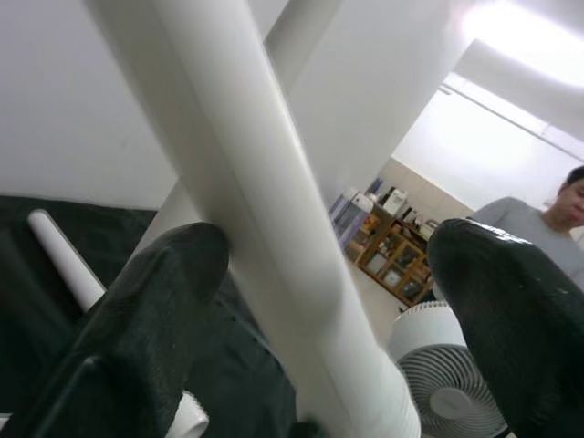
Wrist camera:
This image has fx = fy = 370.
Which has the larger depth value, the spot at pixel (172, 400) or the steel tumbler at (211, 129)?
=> no steel tumbler visible
